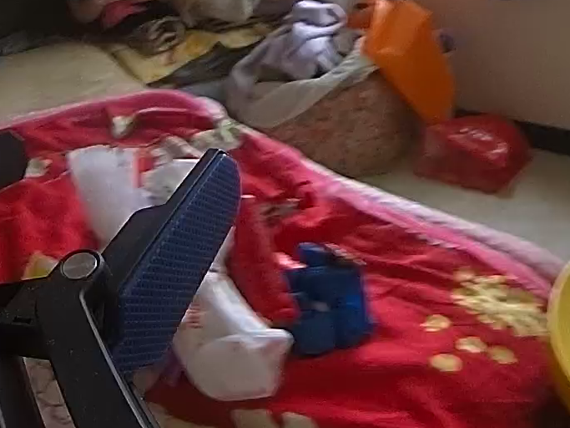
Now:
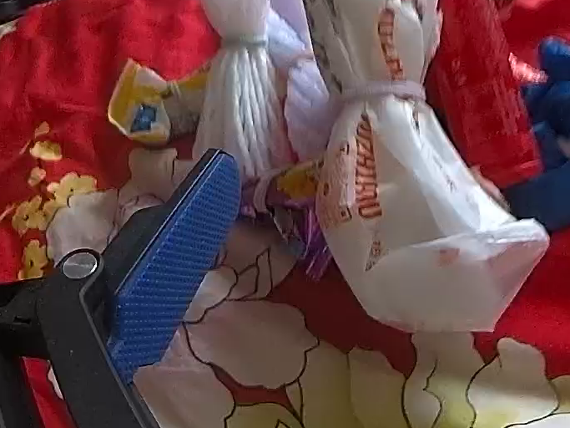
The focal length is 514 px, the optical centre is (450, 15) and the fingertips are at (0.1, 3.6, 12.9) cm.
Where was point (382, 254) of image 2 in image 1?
[201, 346]
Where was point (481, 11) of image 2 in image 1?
[254, 226]
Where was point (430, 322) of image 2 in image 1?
[234, 390]
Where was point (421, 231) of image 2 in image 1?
[221, 332]
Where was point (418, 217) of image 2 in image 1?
[219, 327]
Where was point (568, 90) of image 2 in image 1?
[314, 271]
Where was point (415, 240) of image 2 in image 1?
[217, 337]
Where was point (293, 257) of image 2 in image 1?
[157, 373]
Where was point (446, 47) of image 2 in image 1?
[237, 245]
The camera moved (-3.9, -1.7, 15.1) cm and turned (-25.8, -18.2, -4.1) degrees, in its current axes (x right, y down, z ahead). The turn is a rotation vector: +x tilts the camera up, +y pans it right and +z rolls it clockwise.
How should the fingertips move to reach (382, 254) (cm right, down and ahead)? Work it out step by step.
Same point in image 1: (201, 346)
Lens distortion: too large to triangulate
Estimated depth: about 13.9 cm
Right of the camera: about -2.0 cm
Down from the camera: about 7.1 cm
Offset = (right, down, depth) - fingertips = (-2.0, 7.1, 13.9) - (0.1, 3.6, 12.9) = (-2.1, 3.5, 1.0) cm
Would the fingertips close on that exact spot? no
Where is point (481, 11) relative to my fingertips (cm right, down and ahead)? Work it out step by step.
Same point in image 1: (254, 226)
Lens distortion: too large to triangulate
Estimated depth: about 20.0 cm
Right of the camera = (x - centre x) * depth / focal length = (481 - 450) * 20.0 / 514 = 1.2 cm
Down from the camera = (y - centre y) * depth / focal length = (11 - 15) * 20.0 / 514 = -0.2 cm
Offset = (right, down, depth) - fingertips = (1.2, -0.2, 20.0) - (0.1, 3.6, 12.9) = (1.1, -3.8, 7.1) cm
Would the fingertips close on that exact spot? no
